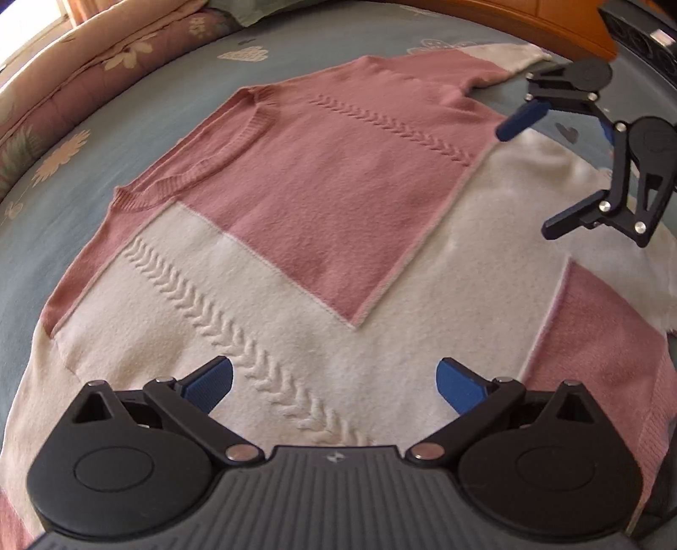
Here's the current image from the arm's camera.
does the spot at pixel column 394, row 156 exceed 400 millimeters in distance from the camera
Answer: no
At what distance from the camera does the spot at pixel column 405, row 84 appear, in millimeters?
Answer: About 313 millimeters.
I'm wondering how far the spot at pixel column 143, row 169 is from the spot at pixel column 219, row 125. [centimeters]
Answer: Roughly 10.1 centimeters in a straight line.
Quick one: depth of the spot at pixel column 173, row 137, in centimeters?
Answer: 31.7 centimeters, roughly.
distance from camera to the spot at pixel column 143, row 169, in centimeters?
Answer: Approximately 29.4 centimeters.
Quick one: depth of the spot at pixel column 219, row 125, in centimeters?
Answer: The camera is 30.4 centimeters from the spot at pixel column 219, row 125.
